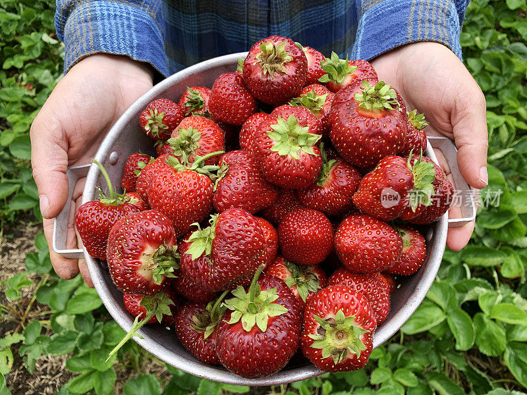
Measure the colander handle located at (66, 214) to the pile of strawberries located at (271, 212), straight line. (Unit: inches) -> 5.4 in
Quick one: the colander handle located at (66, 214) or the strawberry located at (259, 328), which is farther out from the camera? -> The colander handle
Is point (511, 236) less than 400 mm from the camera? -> Nope
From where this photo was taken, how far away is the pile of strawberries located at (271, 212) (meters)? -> 0.369 m
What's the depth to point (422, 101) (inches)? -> 16.7 in
